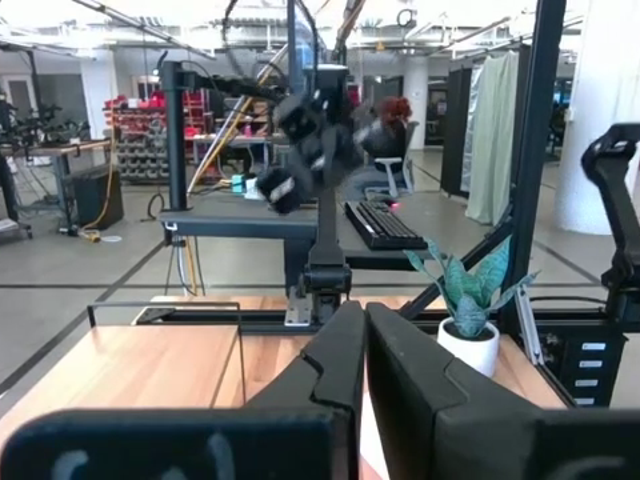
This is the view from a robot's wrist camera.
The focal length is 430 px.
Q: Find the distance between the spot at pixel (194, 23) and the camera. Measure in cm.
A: I'd estimate 459.7 cm.
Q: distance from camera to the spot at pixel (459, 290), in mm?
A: It's roughly 694 mm from the lens.
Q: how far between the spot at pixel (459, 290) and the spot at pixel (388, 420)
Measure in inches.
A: Best guess: 25.6 in.
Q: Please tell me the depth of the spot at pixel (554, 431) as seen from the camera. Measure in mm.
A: It's roughly 35 mm from the lens.
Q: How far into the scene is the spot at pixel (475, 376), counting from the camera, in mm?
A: Close to 66 mm.
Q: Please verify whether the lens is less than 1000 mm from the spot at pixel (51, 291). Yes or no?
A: no
